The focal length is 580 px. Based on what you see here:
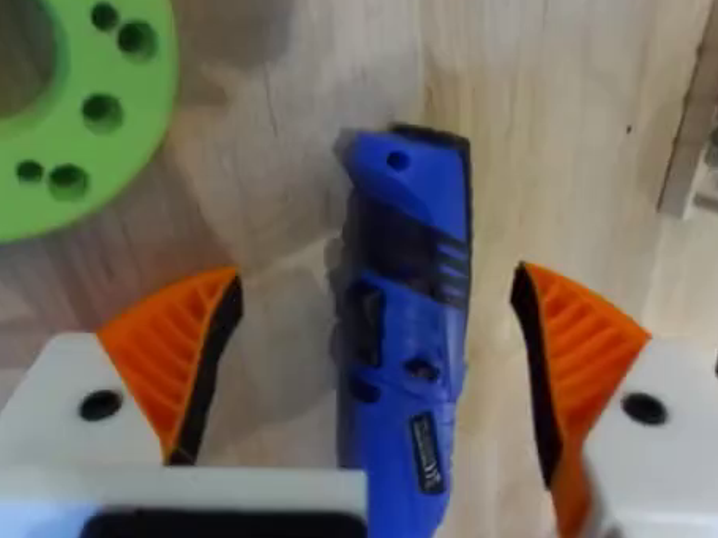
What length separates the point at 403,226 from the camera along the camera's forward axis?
0.196 meters

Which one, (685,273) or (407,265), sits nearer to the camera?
(407,265)

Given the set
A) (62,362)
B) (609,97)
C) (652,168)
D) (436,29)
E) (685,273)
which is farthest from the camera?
(685,273)

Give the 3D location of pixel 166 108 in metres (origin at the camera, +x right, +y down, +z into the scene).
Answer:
(-0.049, -0.041, 0.147)

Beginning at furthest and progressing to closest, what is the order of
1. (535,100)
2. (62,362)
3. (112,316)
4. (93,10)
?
(535,100), (112,316), (62,362), (93,10)

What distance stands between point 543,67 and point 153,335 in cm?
18.9

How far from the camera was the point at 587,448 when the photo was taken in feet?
0.439

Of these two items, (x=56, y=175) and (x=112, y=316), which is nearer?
(x=56, y=175)

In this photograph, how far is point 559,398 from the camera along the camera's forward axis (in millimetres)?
150

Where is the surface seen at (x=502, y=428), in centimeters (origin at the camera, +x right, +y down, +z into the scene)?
(8.7, 9.6, 35.1)

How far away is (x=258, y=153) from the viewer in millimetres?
187

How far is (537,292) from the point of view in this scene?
181 millimetres

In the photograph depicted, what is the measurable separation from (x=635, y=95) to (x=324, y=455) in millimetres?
233

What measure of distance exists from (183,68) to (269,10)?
31mm

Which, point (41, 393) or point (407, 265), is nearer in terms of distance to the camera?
point (41, 393)

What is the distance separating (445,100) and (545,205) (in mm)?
92

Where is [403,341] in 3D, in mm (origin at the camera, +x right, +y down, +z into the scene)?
(16, 26, 211)

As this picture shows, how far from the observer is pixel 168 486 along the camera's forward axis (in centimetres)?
11.6

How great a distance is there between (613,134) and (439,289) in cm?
15.2

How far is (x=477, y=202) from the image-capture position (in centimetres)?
25.6

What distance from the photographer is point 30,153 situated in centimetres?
13.4

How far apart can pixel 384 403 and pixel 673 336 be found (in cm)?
31.5

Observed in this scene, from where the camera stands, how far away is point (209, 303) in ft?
0.584
